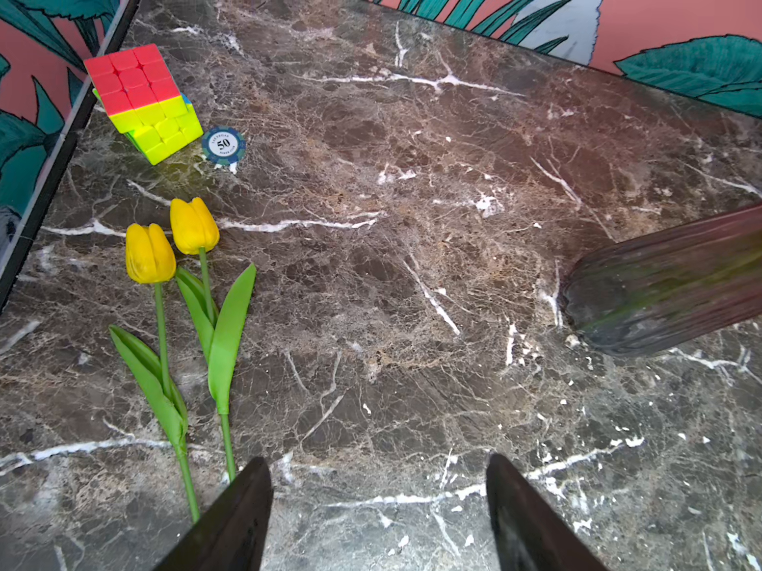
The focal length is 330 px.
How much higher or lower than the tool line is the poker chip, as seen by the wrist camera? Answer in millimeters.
Just 59 mm up.
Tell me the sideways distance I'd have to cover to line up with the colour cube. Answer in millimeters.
I'd say 182 mm to the left.
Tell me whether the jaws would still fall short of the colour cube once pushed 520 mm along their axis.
No
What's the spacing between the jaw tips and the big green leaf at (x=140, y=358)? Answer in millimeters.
roughly 239 mm
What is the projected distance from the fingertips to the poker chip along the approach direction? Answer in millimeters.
Roughly 285 mm ahead of the tips.
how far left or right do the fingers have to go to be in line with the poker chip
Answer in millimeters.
From here, 149 mm to the left.
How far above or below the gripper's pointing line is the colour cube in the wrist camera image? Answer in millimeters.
Move 85 mm up.
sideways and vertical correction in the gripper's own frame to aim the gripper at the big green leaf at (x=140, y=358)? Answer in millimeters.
The gripper should go 180 mm to the left and 73 mm down.
